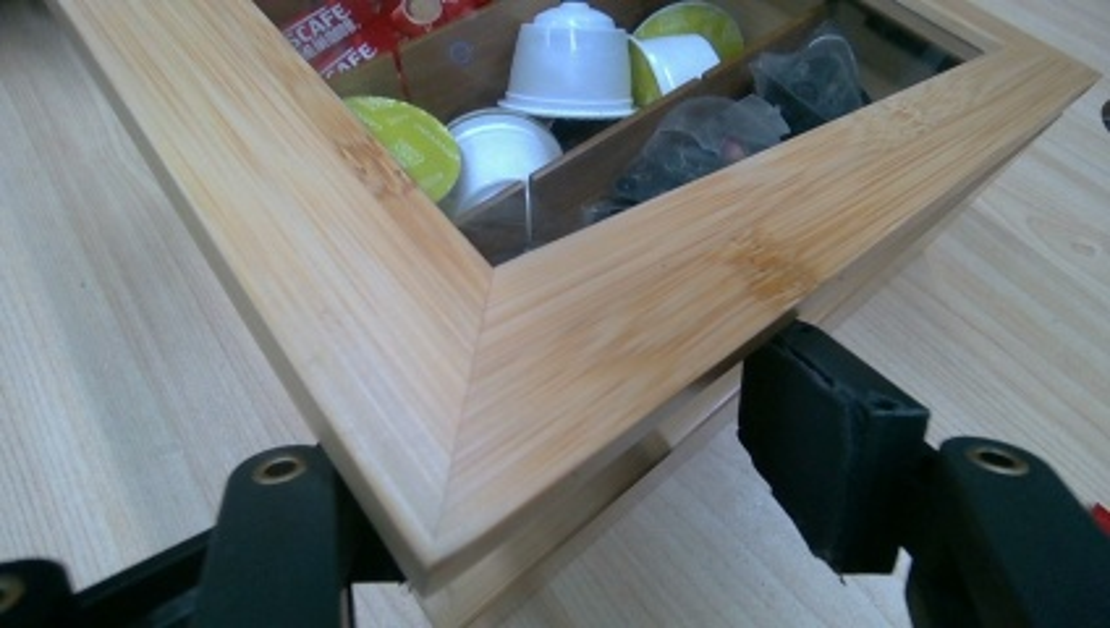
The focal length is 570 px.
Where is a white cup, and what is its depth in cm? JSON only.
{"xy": [569, 74], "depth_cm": 19.0}
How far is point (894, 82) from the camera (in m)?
0.19
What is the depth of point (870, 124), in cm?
11.7
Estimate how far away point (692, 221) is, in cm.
8.6
